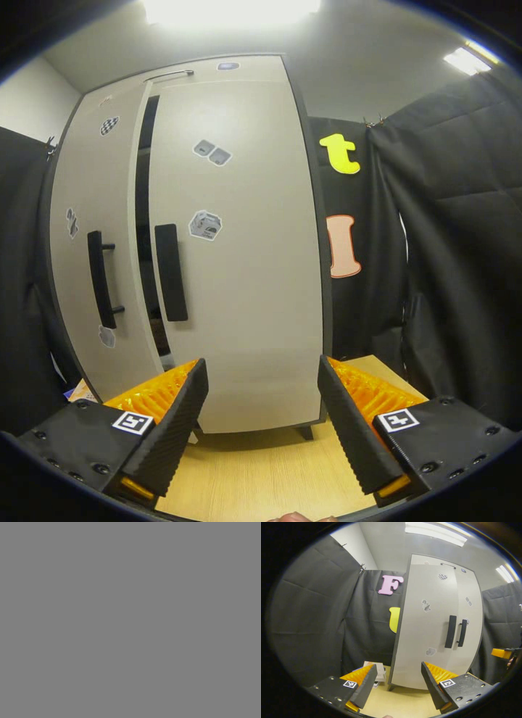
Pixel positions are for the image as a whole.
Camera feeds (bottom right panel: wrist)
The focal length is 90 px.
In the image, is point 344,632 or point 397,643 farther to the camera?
point 344,632

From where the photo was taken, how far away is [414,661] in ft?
1.17

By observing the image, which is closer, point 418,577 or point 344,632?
point 418,577

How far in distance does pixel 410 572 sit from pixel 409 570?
0.052 feet

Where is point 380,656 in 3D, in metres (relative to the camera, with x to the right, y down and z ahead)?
(-0.133, 0.472, 0.898)

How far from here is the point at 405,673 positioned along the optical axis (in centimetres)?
35.9

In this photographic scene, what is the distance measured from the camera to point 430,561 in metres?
0.36

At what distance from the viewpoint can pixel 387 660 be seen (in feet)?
2.96

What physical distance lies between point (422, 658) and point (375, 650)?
659 millimetres

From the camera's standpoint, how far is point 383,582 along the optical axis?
40.14 inches

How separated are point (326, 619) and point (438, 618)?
2.784 feet

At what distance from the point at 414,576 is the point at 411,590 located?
11.0cm

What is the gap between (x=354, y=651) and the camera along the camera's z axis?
0.86 meters

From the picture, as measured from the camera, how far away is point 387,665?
35.38 inches

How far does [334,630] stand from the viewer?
28.93 inches

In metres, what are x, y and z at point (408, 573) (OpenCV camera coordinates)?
(0.093, -0.302, 0.427)

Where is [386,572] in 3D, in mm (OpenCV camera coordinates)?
(-77, -763, 1053)

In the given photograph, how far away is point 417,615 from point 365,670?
13.08 inches

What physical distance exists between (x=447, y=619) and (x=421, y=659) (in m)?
0.24

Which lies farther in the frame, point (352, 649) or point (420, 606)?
point (352, 649)

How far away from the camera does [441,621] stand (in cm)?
34.3
